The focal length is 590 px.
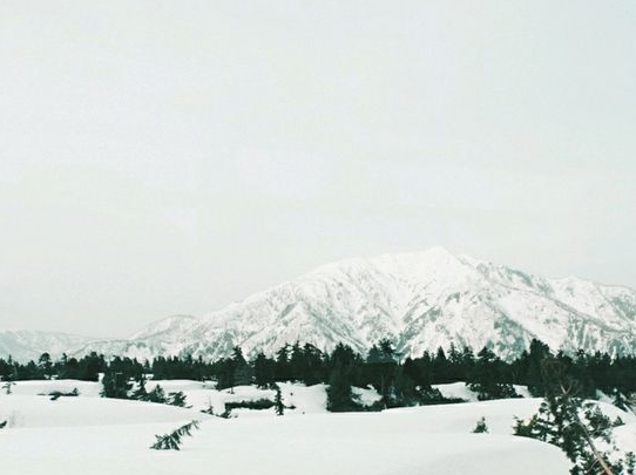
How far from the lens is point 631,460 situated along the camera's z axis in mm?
42179

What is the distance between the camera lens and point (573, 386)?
1512 inches

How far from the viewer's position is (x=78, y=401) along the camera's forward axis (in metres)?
61.3

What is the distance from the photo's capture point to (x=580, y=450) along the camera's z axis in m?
34.9

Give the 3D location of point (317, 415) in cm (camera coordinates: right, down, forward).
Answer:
(-7, 1737, 5715)

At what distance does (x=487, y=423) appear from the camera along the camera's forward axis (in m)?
68.0

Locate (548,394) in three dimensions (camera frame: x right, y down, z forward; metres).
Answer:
(14.76, 10.09, 38.01)

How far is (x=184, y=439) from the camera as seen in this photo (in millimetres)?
32302

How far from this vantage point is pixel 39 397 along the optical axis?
208 feet

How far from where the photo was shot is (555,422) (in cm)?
3900

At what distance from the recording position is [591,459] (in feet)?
115

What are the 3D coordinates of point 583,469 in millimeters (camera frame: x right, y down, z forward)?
(14965, 13109, 33369)
